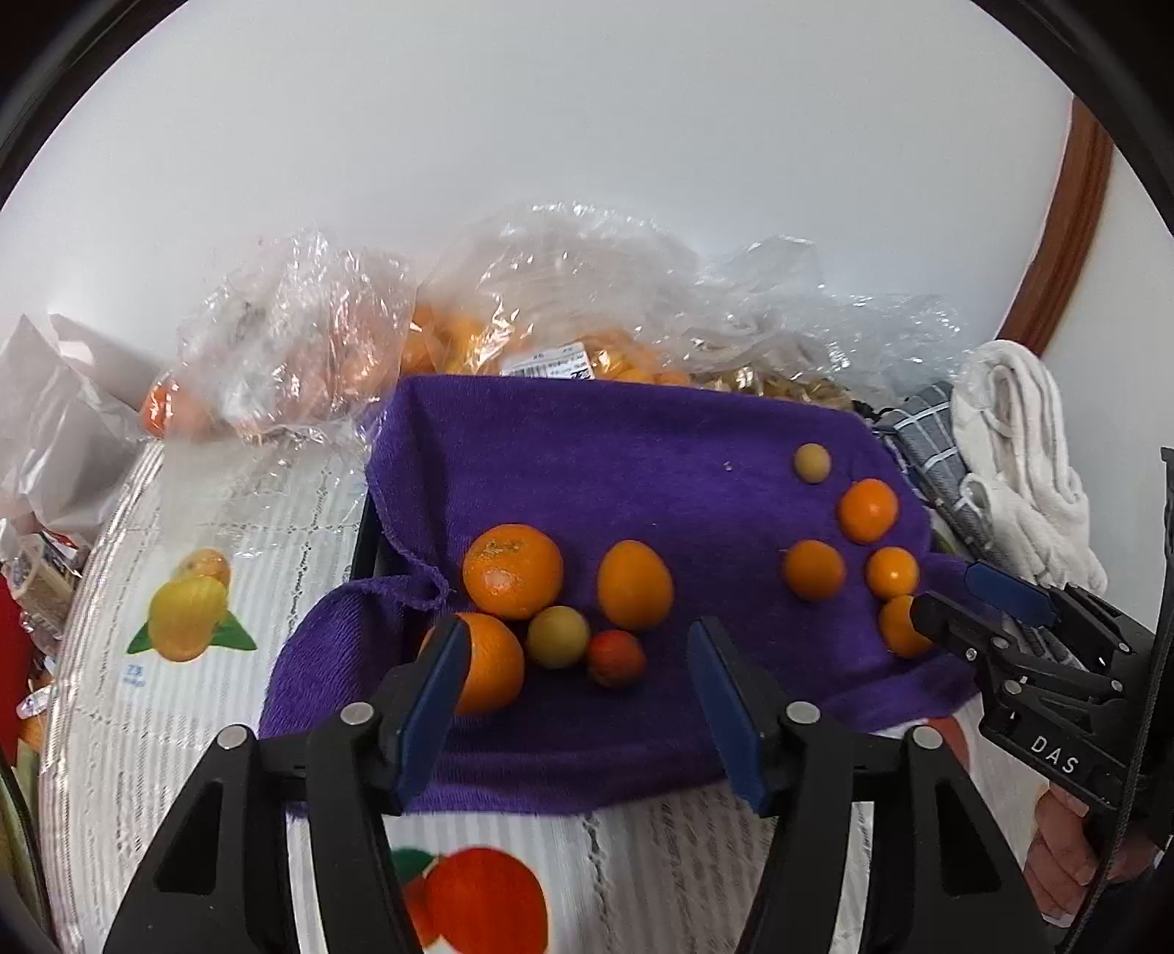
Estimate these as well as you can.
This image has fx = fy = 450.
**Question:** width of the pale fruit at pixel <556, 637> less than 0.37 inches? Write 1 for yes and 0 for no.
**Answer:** 0

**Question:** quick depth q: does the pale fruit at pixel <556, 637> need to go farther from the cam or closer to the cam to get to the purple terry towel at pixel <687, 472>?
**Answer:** farther

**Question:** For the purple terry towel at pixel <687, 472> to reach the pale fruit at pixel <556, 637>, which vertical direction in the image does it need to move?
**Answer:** down

